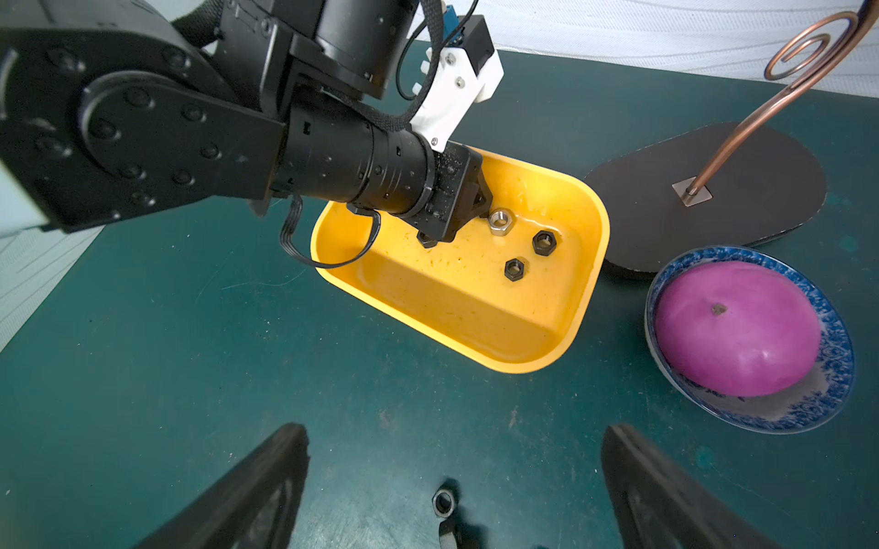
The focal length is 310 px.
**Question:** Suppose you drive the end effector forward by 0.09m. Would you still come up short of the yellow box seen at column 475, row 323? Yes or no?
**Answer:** Yes

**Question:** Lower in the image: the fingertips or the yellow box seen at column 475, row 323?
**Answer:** The fingertips

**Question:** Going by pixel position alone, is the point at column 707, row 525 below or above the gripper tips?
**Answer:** Below

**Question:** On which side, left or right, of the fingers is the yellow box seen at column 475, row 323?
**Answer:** Right

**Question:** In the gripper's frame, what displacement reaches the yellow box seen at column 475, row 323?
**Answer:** 0.026m to the right / 0.086m down / 0.180m forward

